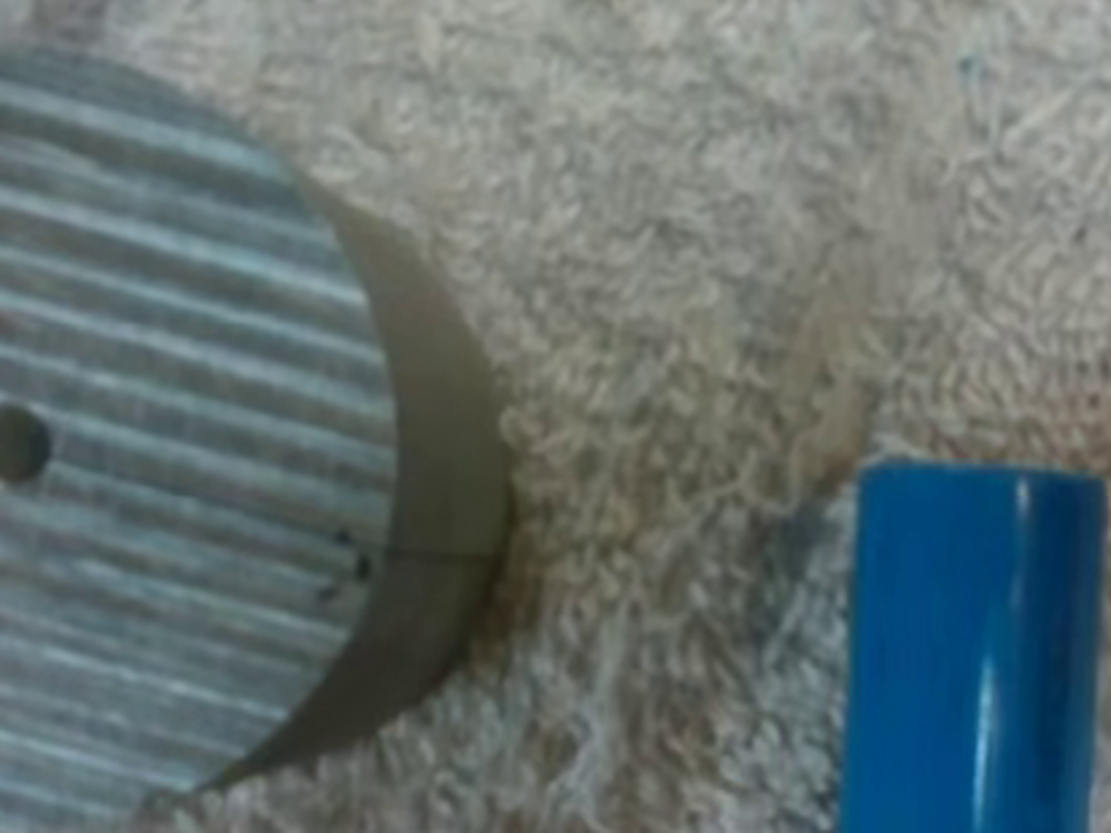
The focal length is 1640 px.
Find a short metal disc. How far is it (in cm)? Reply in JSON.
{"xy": [128, 438], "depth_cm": 10.2}
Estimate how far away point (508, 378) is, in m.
0.13
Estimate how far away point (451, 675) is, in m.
0.13
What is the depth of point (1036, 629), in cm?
11.4
